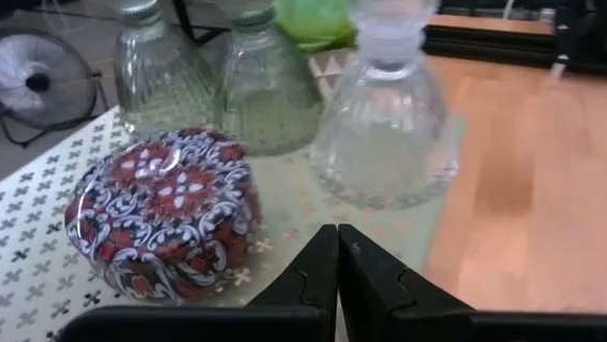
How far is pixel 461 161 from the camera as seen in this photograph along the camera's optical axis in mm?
367

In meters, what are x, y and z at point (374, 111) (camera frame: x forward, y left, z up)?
(0.144, -0.030, 0.025)

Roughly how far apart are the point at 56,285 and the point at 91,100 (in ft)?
7.629

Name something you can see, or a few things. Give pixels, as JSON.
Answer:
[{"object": "patterned tin", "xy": [162, 210]}]

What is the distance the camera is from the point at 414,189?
0.153m

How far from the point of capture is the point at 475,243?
0.292 metres

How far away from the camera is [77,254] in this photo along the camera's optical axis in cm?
14.7

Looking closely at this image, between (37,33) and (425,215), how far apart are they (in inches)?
95.22

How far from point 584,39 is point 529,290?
0.421m

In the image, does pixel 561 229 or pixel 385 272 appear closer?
pixel 385 272

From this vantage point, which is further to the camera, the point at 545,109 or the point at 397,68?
the point at 545,109

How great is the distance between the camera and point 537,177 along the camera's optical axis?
33.9 centimetres

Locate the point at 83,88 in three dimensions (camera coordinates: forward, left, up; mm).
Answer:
(2039, 1315, 493)

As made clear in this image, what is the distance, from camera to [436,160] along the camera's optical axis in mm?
162

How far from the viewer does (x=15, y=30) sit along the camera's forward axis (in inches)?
72.34

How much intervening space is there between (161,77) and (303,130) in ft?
0.297

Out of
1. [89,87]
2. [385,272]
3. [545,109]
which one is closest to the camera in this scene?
[385,272]

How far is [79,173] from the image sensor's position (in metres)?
0.188
